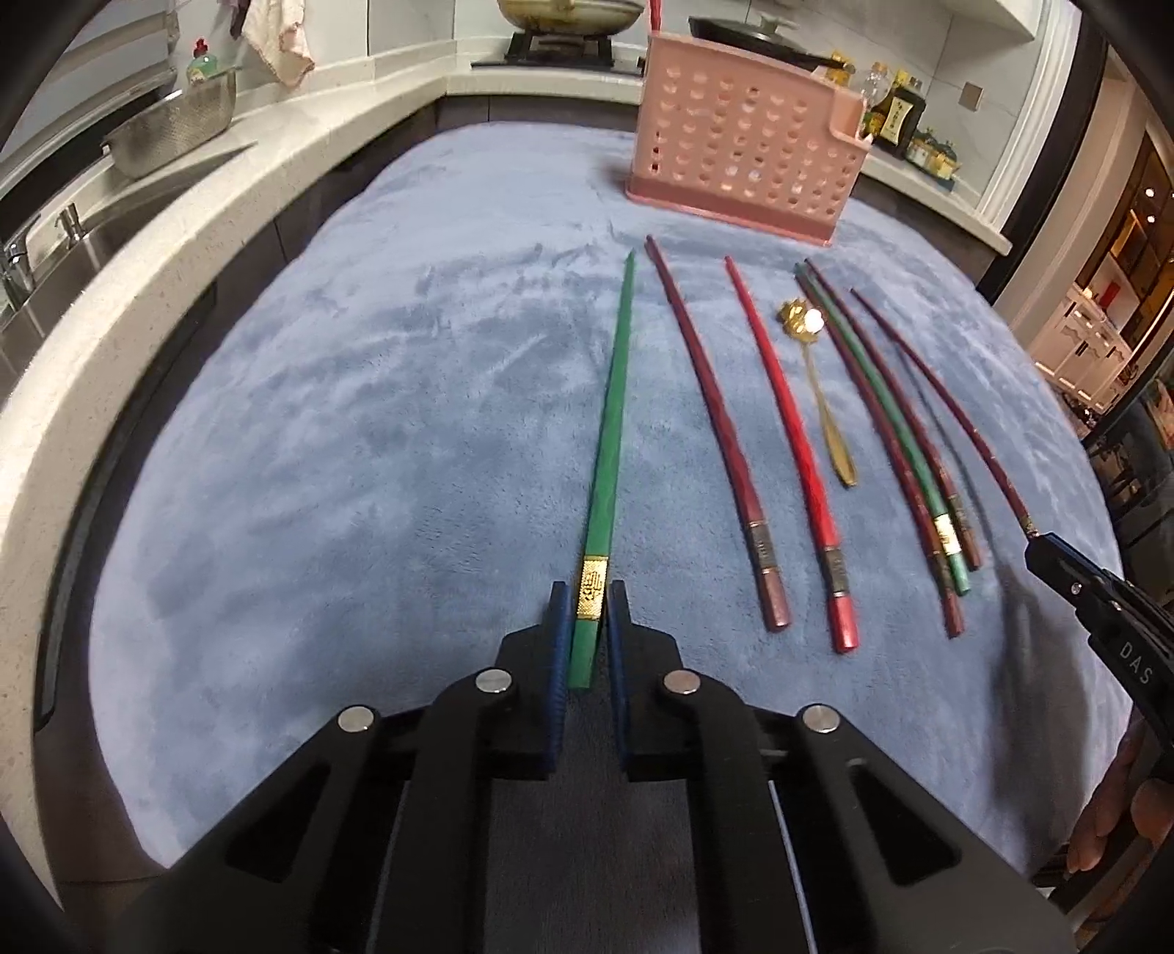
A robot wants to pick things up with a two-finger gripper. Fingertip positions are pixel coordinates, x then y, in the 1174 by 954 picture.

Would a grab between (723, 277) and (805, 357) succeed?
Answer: No

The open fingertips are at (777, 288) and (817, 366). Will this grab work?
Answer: Yes

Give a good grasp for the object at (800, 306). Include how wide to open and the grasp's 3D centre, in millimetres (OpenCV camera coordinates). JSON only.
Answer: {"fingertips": [[766, 297], [832, 355]], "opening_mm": 52, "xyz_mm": [119, -85, 225]}

